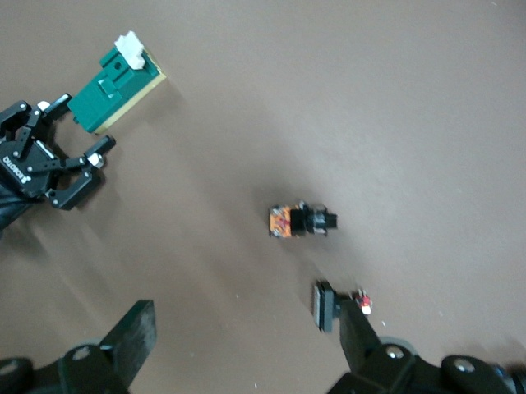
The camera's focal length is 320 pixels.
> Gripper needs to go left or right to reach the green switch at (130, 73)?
My answer: left.
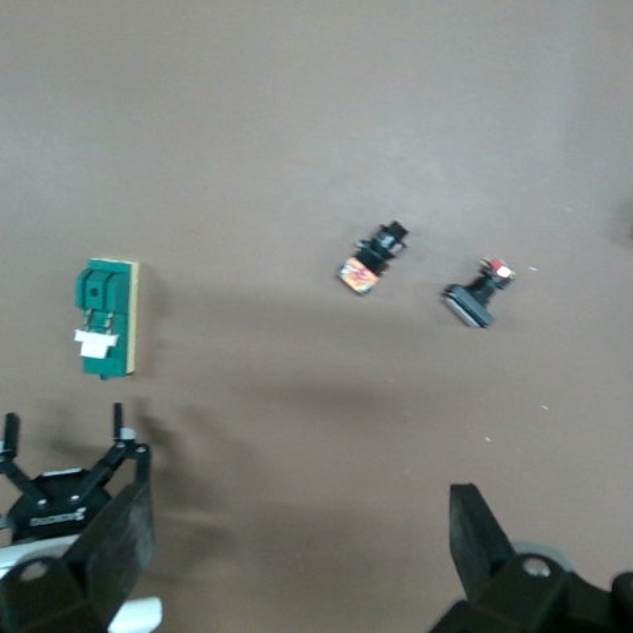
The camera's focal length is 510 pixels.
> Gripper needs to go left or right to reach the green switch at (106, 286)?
My answer: left.
